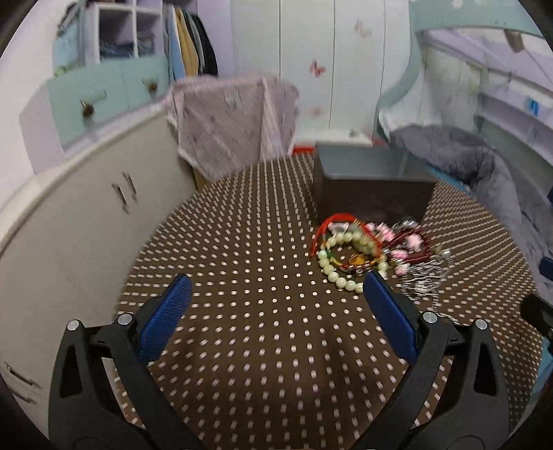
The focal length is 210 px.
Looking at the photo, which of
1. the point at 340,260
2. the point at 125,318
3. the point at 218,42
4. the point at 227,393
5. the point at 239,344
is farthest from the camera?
the point at 218,42

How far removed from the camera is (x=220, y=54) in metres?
1.17

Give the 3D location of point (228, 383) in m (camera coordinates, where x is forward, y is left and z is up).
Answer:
(0.112, 0.035, -0.119)

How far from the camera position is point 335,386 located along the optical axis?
109 mm

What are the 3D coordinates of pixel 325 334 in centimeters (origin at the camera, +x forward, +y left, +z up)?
(14.3, -3.7, -9.3)

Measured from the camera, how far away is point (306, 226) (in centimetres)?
24.4

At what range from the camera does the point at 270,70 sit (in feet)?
4.32

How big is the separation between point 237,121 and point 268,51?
0.84 metres

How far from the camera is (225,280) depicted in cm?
18.7

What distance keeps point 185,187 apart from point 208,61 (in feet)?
2.87

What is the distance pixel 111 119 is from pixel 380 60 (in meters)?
1.73

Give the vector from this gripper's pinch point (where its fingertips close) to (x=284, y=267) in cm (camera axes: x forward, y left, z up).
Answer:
(7.0, -0.7, -1.6)

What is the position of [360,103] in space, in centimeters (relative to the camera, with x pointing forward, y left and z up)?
(142.1, -64.7, 86.1)

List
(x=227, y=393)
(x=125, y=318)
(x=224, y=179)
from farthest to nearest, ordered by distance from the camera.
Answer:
1. (x=224, y=179)
2. (x=227, y=393)
3. (x=125, y=318)

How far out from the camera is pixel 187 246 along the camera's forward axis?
22.2 centimetres

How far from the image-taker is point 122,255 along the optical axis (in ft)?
1.92

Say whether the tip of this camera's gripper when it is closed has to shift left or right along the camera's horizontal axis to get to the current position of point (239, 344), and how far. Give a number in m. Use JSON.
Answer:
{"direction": "left", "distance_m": 0.029}

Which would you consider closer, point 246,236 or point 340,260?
point 340,260

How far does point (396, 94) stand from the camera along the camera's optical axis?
1.30m

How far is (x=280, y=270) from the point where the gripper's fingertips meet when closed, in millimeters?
68

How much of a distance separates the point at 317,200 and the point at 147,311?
209 mm

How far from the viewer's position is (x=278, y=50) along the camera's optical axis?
1.21 m

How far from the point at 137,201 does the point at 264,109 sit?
63.4 centimetres

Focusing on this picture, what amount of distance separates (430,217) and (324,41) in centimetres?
154.2

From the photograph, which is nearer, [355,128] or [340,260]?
[340,260]

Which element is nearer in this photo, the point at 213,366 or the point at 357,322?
the point at 213,366

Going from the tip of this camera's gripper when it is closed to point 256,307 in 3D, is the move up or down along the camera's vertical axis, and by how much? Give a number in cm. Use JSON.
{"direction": "down", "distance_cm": 4.3}
